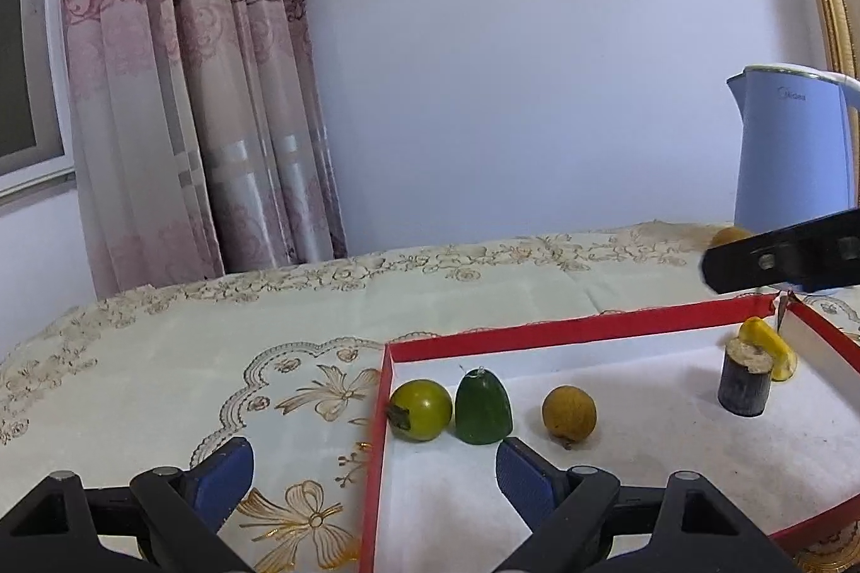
> After spinning the image a half circle, would the cream embroidered cloth at <146, 377> lie left or right of centre?
right
> If the photo were cut vertically halfway between the green fruit at <419, 408> and the dark cylinder at <745, 380>, would the green fruit at <419, 408> be on the left or right piece?
left
> Would the horizontal pixel coordinate of the centre be larger than that of the dark cylinder at <745, 380>?
no
